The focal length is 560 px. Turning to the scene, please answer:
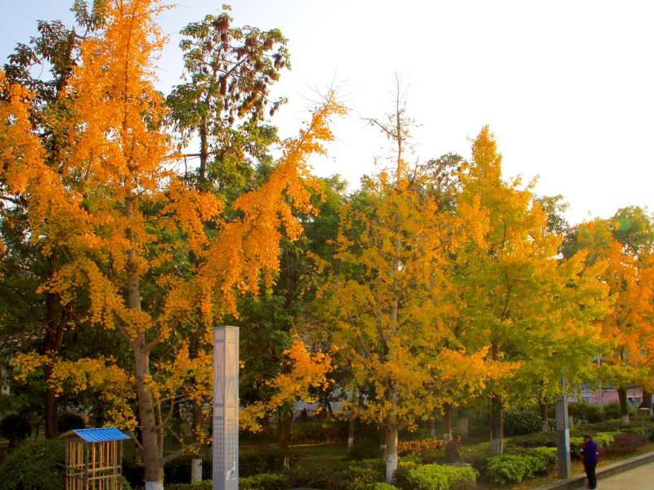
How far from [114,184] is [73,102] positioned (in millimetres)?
1757

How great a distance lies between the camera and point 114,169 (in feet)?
27.3

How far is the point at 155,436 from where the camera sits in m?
8.52

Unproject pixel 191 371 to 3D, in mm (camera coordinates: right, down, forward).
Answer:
(-2009, 1876, 8323)

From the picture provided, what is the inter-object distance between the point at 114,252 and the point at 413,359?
20.1ft

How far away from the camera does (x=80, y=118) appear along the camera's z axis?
8130 millimetres

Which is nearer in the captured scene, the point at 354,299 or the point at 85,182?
the point at 85,182

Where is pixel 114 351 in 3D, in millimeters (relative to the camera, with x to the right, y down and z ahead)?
(-5130, 2580, 13509)

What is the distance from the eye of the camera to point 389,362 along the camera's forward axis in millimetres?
11118

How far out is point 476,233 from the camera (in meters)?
11.6

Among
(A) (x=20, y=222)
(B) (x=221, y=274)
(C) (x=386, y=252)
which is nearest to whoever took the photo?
(B) (x=221, y=274)

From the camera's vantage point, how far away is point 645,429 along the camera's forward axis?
2117 centimetres

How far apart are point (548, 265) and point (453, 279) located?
2.14 metres

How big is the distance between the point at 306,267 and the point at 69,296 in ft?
33.9

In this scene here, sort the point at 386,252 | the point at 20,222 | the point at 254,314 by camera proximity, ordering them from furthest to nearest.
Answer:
the point at 254,314 > the point at 386,252 > the point at 20,222

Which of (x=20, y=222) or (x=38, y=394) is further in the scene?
(x=38, y=394)

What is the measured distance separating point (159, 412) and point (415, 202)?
268 inches

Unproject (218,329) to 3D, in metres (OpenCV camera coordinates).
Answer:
(-1.34, 1.05, 6.94)

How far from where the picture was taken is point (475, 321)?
41.9ft

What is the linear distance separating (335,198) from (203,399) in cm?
1121

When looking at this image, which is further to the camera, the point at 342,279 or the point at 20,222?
the point at 342,279

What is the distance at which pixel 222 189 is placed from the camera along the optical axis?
14.5 meters

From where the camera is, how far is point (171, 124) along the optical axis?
1387 centimetres
